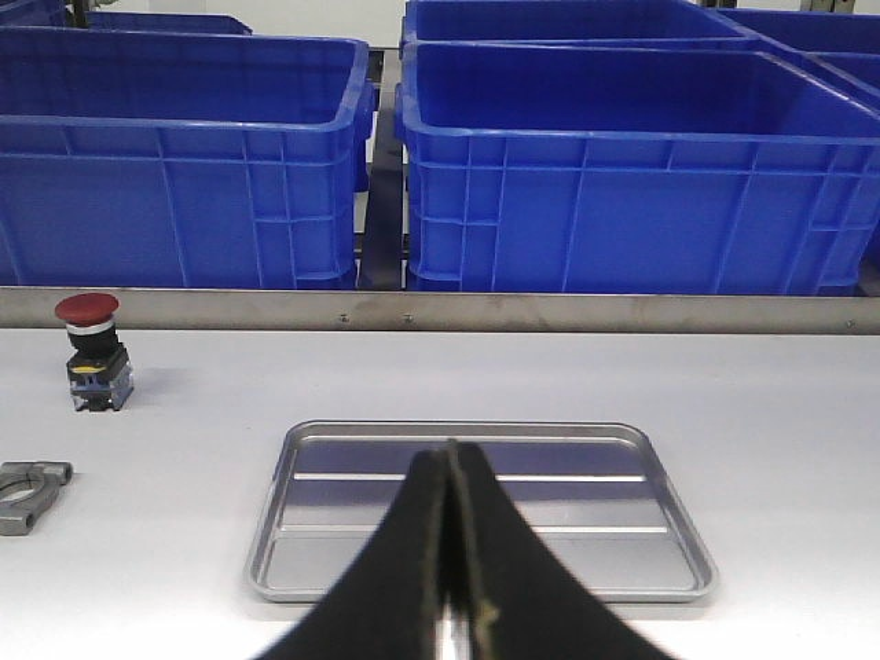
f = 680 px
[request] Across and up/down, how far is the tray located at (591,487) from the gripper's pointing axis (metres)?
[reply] 0.090 m right / 0.173 m down.
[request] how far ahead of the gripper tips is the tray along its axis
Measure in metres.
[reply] 0.253 m.
